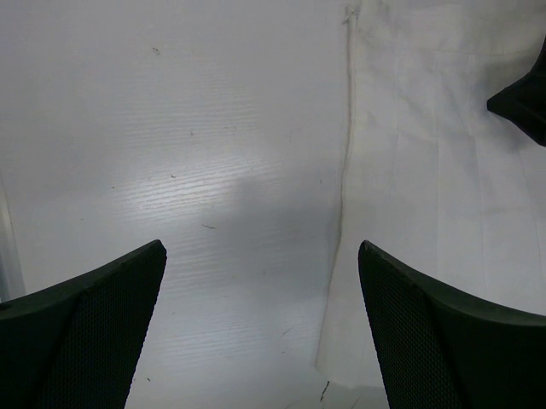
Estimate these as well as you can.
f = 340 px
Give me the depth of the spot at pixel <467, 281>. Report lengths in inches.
13.4 inches, roughly.
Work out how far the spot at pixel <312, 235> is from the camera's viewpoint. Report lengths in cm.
That's 32.4 centimetres.
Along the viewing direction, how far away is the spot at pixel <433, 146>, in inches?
It's 13.0 inches away.
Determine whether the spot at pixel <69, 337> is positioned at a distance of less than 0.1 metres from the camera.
Yes
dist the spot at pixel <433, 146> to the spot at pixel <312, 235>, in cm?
approx 14.9 centimetres
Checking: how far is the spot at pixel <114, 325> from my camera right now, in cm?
About 10.1 centimetres from the camera.
